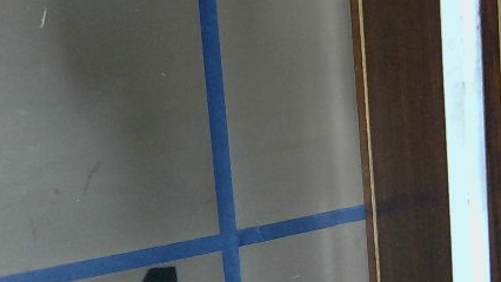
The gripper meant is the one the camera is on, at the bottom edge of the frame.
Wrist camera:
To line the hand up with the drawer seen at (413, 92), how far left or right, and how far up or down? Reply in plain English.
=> Move the gripper 4.6 cm right and 3.8 cm up.
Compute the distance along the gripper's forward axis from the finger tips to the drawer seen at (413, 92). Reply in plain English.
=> It's 12.6 cm.
